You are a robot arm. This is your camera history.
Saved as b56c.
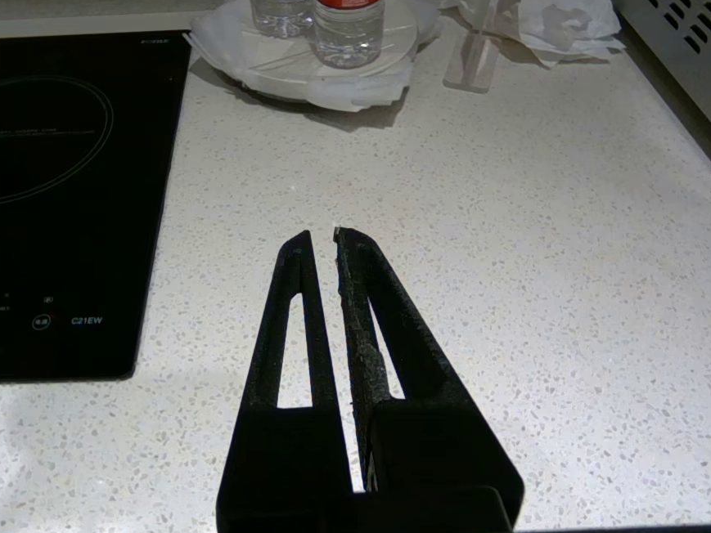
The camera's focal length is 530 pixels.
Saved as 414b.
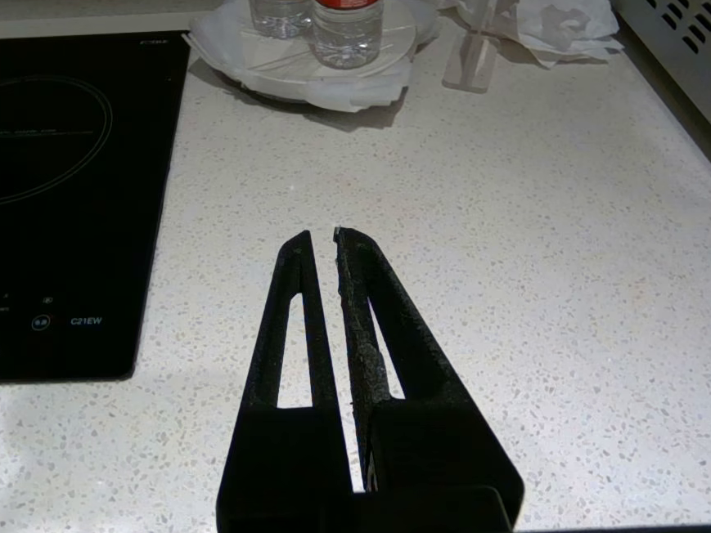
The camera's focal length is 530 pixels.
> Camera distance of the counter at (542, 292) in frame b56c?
The picture puts the counter at (542, 292) in frame b56c at a depth of 39.4 cm.
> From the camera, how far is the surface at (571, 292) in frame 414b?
From where the picture was taken, the surface at (571, 292) in frame 414b is about 39.7 cm away.
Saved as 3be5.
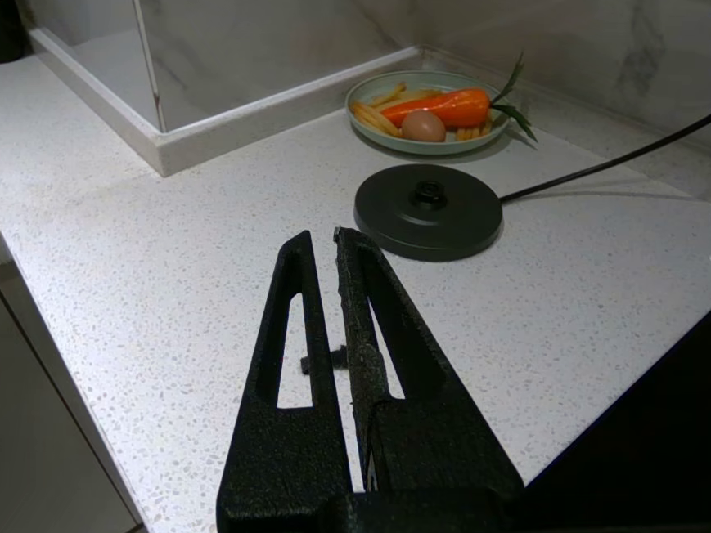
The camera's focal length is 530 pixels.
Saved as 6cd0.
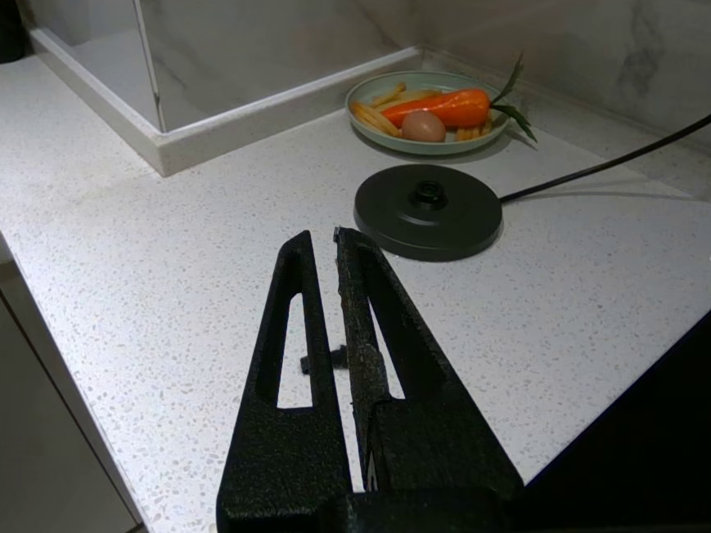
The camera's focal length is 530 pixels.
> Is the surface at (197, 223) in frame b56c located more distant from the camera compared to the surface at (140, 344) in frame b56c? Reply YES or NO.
YES
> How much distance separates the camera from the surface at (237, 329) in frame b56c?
In camera coordinates, the surface at (237, 329) in frame b56c has a depth of 35.6 cm.
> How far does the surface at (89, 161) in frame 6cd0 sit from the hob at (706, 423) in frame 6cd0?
distance from the hob at (706, 423) in frame 6cd0 to the surface at (89, 161) in frame 6cd0 is roughly 62.5 cm
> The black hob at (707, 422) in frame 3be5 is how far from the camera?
As far as I can tell, the black hob at (707, 422) in frame 3be5 is 37.4 cm from the camera.
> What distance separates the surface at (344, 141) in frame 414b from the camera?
The camera is separated from the surface at (344, 141) in frame 414b by 48.3 cm.
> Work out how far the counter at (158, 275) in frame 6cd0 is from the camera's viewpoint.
Measured from the camera, the counter at (158, 275) in frame 6cd0 is 45.4 cm away.
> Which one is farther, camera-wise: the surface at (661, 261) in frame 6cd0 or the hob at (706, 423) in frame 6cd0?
Of the surface at (661, 261) in frame 6cd0 and the hob at (706, 423) in frame 6cd0, the one sitting further away is the surface at (661, 261) in frame 6cd0.
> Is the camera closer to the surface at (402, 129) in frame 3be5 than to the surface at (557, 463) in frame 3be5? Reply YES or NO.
NO
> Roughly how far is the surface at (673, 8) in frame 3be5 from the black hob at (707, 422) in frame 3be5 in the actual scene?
Between the surface at (673, 8) in frame 3be5 and the black hob at (707, 422) in frame 3be5, the distance is 39.2 cm.
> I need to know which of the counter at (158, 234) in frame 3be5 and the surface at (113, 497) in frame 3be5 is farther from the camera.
As for the counter at (158, 234) in frame 3be5 and the surface at (113, 497) in frame 3be5, the farther away is the surface at (113, 497) in frame 3be5.
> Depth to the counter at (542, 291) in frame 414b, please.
The counter at (542, 291) in frame 414b has a depth from the camera of 39.6 cm.
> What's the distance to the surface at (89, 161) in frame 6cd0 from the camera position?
The estimated depth of the surface at (89, 161) in frame 6cd0 from the camera is 58.9 cm.
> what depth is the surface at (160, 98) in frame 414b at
Relative to the camera, the surface at (160, 98) in frame 414b sits at a depth of 50.1 cm.
